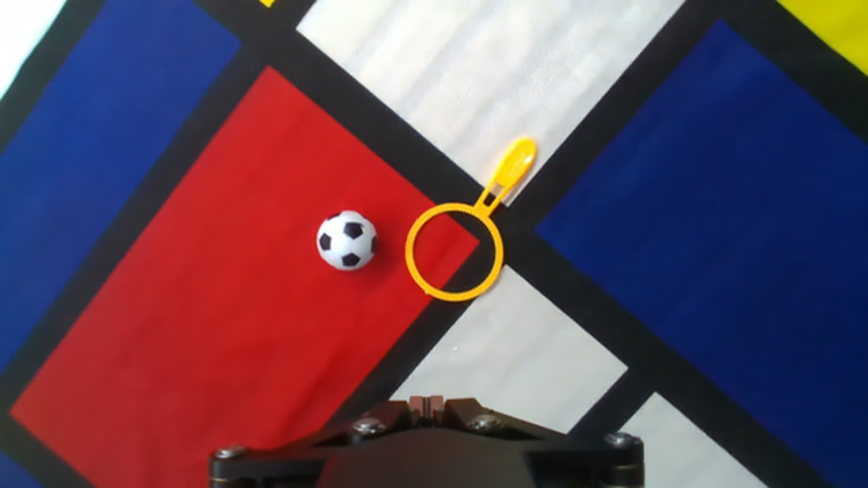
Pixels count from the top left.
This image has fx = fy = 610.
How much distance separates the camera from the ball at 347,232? By my estimate, the ball at 347,232 is 0.351 m from the camera.
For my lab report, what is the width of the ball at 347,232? To fit around the ball at 347,232, the fingers should spread 0.035 m.
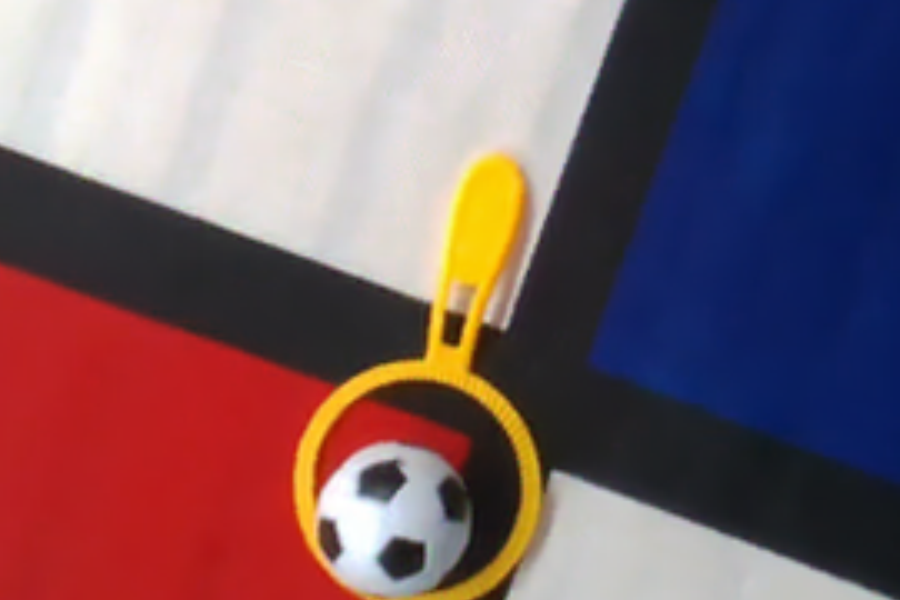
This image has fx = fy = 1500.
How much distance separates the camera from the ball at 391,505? By my estimate, the ball at 391,505 is 0.332 m from the camera.
